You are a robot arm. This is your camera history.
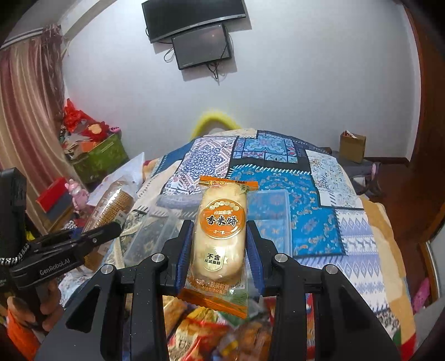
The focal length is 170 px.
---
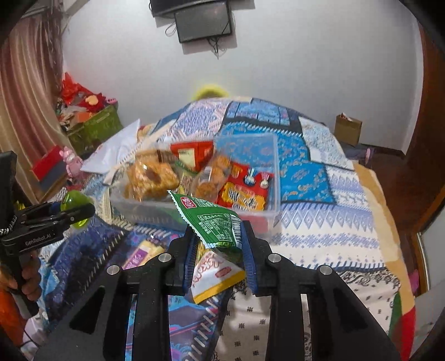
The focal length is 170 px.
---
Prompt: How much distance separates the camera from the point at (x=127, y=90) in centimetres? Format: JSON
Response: {"answer_cm": 128.6}

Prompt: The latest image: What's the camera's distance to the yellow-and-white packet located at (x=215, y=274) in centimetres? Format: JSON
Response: {"answer_cm": 17.3}

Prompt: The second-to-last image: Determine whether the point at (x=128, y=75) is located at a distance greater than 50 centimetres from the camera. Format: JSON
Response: {"answer": true}

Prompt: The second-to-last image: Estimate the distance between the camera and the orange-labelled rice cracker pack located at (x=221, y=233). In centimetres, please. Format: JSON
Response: {"answer_cm": 10.3}

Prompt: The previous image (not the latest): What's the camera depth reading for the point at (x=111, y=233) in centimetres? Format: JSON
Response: {"answer_cm": 15.0}

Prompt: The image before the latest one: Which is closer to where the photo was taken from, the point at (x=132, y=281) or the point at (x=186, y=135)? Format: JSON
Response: {"answer": "point at (x=132, y=281)"}

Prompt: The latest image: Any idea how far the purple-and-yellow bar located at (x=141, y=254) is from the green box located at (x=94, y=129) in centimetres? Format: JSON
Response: {"answer_cm": 149.9}

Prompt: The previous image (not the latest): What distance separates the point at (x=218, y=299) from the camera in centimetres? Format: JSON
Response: {"answer_cm": 8.6}

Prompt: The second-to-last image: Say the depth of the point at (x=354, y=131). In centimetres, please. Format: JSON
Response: {"answer_cm": 107.7}

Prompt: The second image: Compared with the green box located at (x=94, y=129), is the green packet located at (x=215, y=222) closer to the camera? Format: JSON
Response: {"answer": true}

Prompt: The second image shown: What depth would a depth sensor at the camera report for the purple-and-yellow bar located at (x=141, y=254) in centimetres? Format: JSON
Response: {"answer_cm": 20.6}

